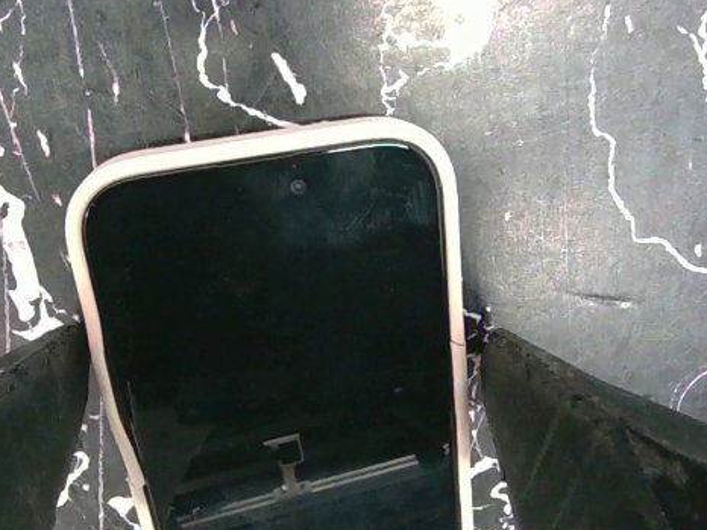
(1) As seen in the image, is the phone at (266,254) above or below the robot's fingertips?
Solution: above
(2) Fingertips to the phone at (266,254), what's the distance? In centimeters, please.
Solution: 2.7
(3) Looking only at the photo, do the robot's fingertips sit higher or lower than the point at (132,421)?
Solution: higher
